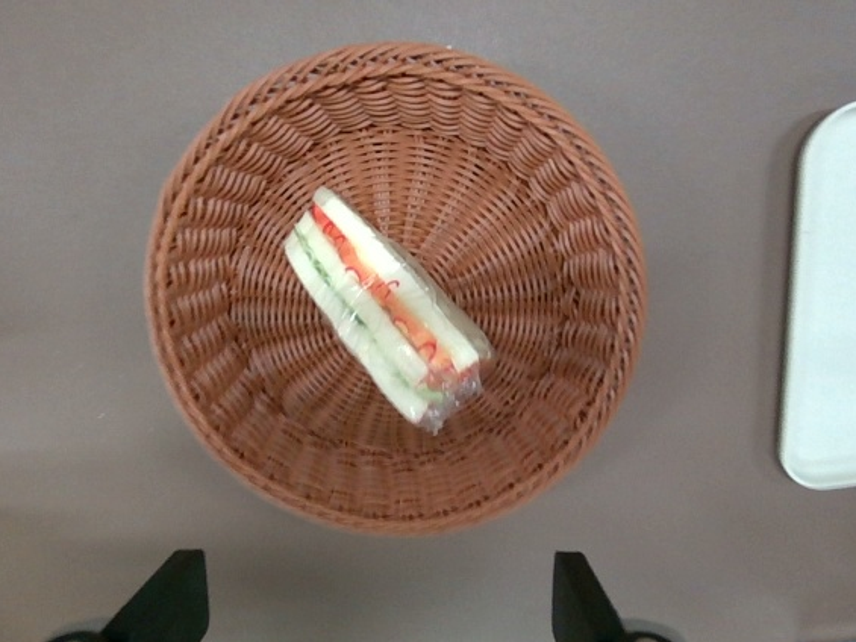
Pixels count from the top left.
Is the sandwich located at column 388, row 326 more than 5 in in width?
no
Is the basket located at column 229, row 182 more than 6.6 in in width?
yes
